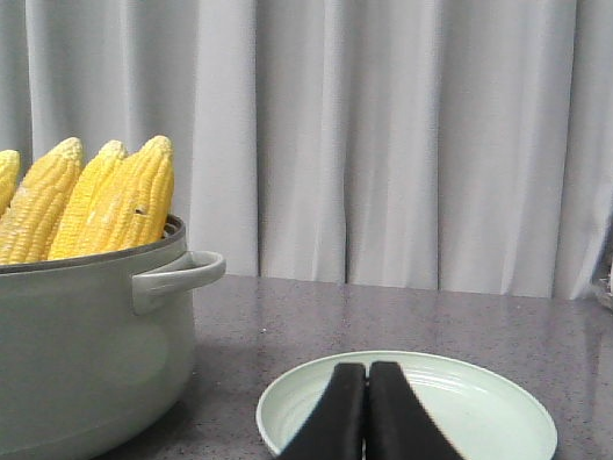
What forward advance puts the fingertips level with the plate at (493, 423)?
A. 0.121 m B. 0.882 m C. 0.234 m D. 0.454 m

C

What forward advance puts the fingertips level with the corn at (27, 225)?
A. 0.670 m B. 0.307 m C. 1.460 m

B

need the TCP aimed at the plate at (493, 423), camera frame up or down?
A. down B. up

A

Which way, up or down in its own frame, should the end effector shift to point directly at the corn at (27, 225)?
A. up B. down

B

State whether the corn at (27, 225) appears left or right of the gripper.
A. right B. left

B

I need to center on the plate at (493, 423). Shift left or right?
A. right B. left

A

